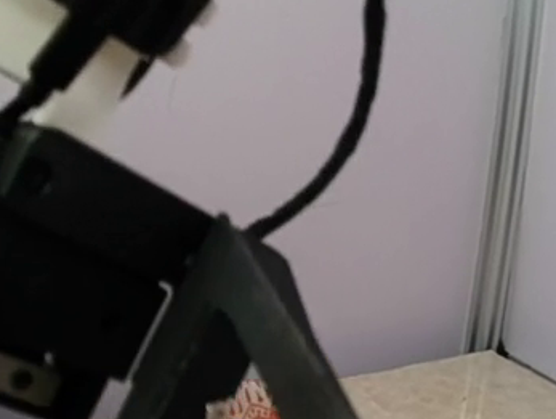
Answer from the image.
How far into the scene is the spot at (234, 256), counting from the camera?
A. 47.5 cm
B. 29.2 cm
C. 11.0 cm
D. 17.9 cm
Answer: D
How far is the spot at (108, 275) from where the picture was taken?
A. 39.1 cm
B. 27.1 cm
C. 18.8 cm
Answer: C
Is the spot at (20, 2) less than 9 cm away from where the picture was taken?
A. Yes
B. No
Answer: B
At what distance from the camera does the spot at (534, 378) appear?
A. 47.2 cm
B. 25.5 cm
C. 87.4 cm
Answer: C
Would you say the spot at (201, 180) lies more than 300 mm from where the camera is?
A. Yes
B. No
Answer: A
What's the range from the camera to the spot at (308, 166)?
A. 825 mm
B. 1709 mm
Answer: A
